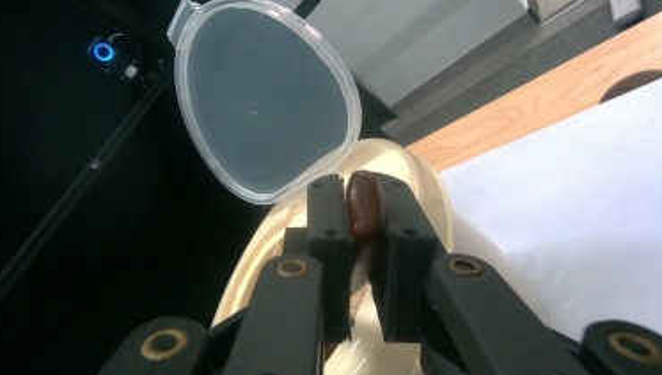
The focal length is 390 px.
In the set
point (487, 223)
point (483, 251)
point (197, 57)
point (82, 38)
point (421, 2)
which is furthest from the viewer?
point (421, 2)

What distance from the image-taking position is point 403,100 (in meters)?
2.136

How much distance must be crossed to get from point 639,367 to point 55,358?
1.250 meters

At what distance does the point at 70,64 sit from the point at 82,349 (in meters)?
0.863

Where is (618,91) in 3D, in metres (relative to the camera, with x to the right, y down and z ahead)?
(0.242, -0.081, 0.329)

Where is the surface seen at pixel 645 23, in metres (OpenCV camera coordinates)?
(0.276, -0.144, 0.344)

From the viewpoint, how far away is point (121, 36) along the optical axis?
1326 millimetres

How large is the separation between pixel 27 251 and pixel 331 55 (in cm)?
115.0

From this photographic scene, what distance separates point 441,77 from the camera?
77.19 inches

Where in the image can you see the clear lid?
(265,96)

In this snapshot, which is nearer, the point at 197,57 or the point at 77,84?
the point at 197,57

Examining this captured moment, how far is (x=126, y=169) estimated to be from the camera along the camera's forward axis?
1.210 m

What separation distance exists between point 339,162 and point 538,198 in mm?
170

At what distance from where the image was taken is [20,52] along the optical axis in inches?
44.09

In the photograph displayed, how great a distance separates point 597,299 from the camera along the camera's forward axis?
0.773 feet

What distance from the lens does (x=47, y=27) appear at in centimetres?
118.8

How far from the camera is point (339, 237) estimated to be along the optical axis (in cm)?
8.0

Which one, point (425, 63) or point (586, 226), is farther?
point (425, 63)
